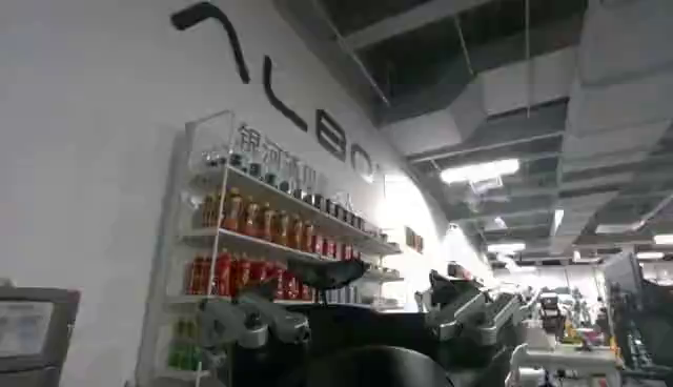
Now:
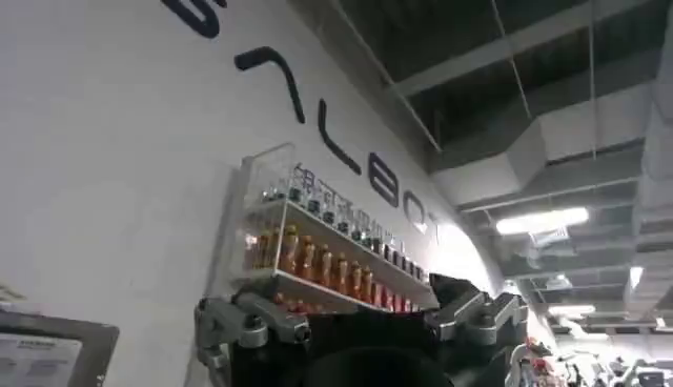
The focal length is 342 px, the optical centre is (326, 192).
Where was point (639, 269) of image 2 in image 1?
[561, 212]
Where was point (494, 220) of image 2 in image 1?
[440, 169]
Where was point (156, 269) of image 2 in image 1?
[91, 232]
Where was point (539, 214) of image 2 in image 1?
[484, 165]
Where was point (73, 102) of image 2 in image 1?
out of view
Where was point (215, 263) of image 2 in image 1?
[159, 223]
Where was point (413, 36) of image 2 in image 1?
out of view
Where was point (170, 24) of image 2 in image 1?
out of view
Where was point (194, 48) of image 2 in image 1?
out of view
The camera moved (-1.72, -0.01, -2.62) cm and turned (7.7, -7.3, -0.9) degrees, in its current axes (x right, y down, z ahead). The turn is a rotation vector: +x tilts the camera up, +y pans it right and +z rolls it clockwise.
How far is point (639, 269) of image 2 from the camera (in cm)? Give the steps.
Match in image 1: (561, 212)
Lens distortion: small
Corrected for the turn = (561, 212) rotated by (-7.7, 7.3, 0.9) degrees = (637, 268)
Shift in x = 637 - 639 = -2 px, too small to triangulate
Depth by eye ≈ 308.6 cm
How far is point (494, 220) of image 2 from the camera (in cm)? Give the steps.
Match in image 1: (440, 169)
Lens distortion: small
Corrected for the turn = (440, 169) rotated by (-7.7, 7.3, 0.9) degrees = (491, 217)
Shift in x = 491 - 494 = -3 px, too small to triangulate
Depth by eye ≈ 317.7 cm
